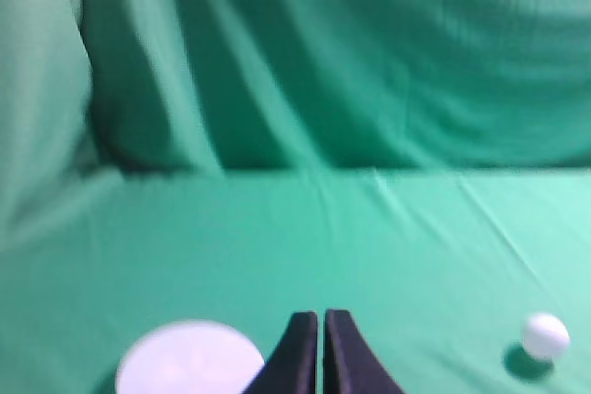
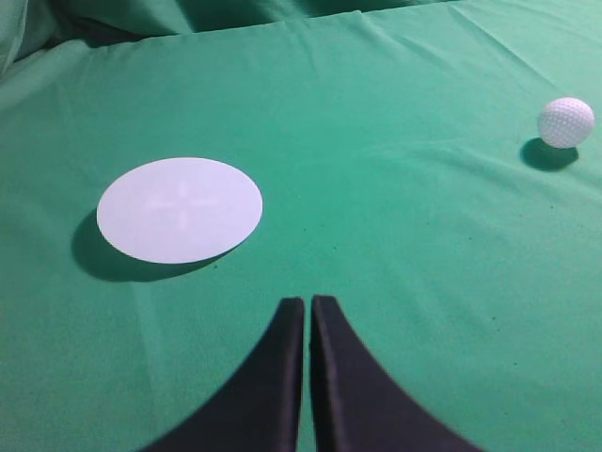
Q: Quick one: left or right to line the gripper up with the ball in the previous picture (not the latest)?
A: Right.
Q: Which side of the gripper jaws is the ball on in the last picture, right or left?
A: Right.
